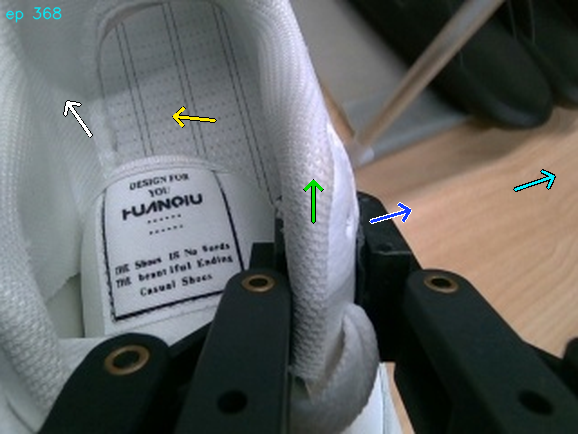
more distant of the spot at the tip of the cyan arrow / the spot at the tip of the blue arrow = spot at the tip of the cyan arrow
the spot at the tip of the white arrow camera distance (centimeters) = 13.5
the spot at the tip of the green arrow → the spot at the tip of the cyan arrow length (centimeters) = 32.9
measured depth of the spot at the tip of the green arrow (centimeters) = 7.9
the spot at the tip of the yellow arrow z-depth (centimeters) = 15.7
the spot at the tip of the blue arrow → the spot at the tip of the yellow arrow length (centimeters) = 16.8
